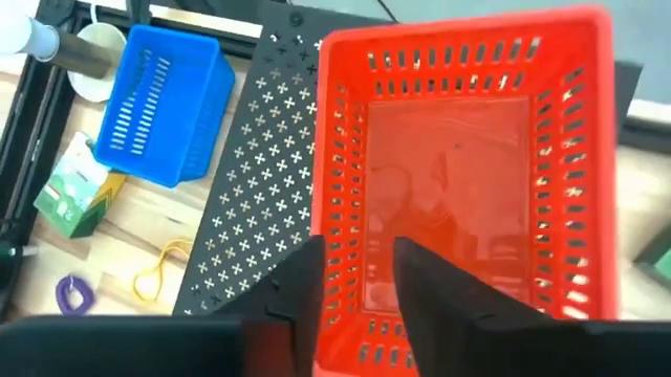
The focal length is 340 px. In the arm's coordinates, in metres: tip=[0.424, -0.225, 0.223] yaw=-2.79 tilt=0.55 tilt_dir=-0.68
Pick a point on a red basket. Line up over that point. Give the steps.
Red basket: at (464, 158)
Where the gripper would land: (414, 233)
Offset right in the image ≈ 0.036 m
Offset up in the image ≈ 0.042 m
Image right, in the arm's axes = (cos(yaw), sin(yaw)) = (cos(-2.79), sin(-2.79)) = (-0.939, -0.344)
Image up, in the arm's axes = (-sin(yaw), cos(yaw)) = (0.344, -0.939)
Move = offset right × image right + offset up × image up = 0.036 × (-0.939, -0.344) + 0.042 × (0.344, -0.939) = (-0.019, -0.052) m
New position = tip + move = (0.424, -0.225) + (-0.019, -0.052) = (0.405, -0.277) m
Distance to move = √((-0.019)² + (-0.052)²) = 0.055 m
Lined up before moving (within 0.02 m)? 0.055 ≥ 0.02, so no
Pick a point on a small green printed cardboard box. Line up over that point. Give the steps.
Small green printed cardboard box: at (82, 186)
Where the gripper would land: (414, 233)
Offset right in the image ≈ -0.377 m
Offset up in the image ≈ 0.051 m
Image right, in the arm's axes = (cos(yaw), sin(yaw)) = (cos(-2.79), sin(-2.79)) = (-0.939, -0.344)
Image up, in the arm's axes = (-sin(yaw), cos(yaw)) = (0.344, -0.939)
Move = offset right × image right + offset up × image up = -0.377 × (-0.939, -0.344) + 0.051 × (0.344, -0.939) = (0.372, 0.082) m
New position = tip + move = (0.424, -0.225) + (0.372, 0.082) = (0.796, -0.143) m
Distance to move = √(0.372² + 0.082²) = 0.381 m
Lined up before moving (within 0.02 m)? 0.381 ≥ 0.02, so no
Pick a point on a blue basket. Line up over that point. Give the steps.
Blue basket: at (175, 76)
Where the gripper would land: (414, 233)
Offset right in the image ≈ -0.271 m
Offset up in the image ≈ 0.181 m
Image right, in the arm's axes = (cos(yaw), sin(yaw)) = (cos(-2.79), sin(-2.79)) = (-0.939, -0.344)
Image up, in the arm's axes = (-sin(yaw), cos(yaw)) = (0.344, -0.939)
Move = offset right × image right + offset up × image up = -0.271 × (-0.939, -0.344) + 0.181 × (0.344, -0.939) = (0.317, -0.077) m
New position = tip + move = (0.424, -0.225) + (0.317, -0.077) = (0.741, -0.302) m
Distance to move = √(0.317² + (-0.077)²) = 0.326 m
Lined up before moving (within 0.02 m)? 0.326 ≥ 0.02, so no
